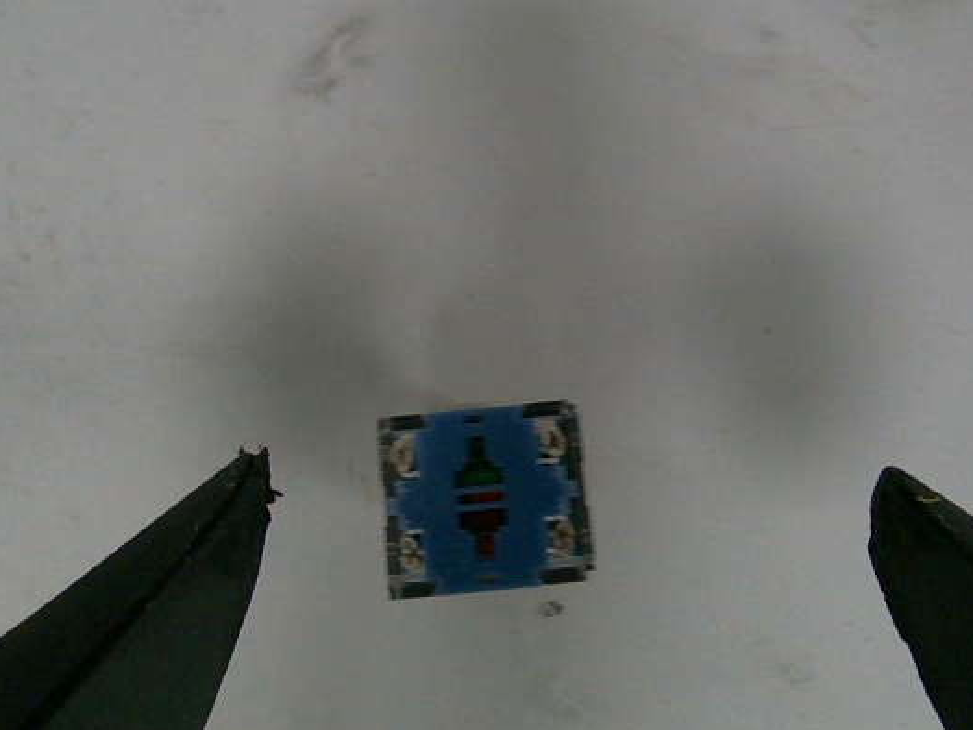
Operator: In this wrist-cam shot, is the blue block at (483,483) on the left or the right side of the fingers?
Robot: left
